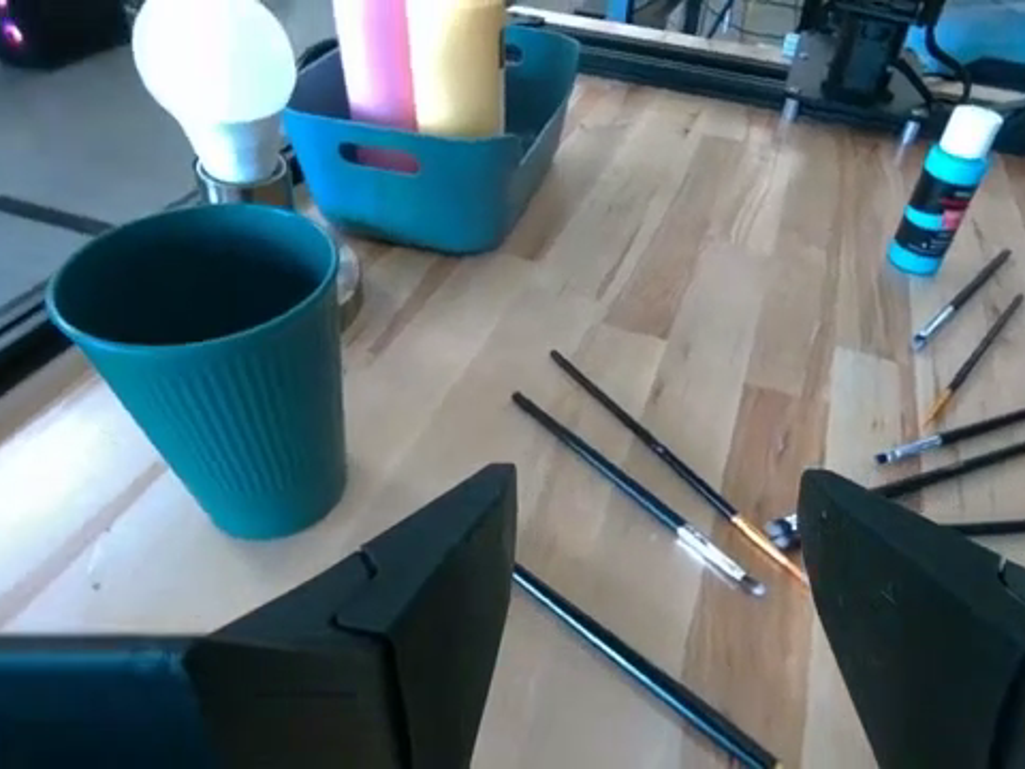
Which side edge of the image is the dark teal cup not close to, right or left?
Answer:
right
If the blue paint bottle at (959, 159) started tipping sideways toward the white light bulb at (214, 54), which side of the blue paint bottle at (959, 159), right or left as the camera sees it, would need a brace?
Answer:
left
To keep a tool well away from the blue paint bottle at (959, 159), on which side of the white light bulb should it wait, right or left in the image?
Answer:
left
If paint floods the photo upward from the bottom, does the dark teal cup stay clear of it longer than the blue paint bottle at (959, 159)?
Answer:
no
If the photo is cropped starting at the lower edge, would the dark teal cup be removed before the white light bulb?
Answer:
yes
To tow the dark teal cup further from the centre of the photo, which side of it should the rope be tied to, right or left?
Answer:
left
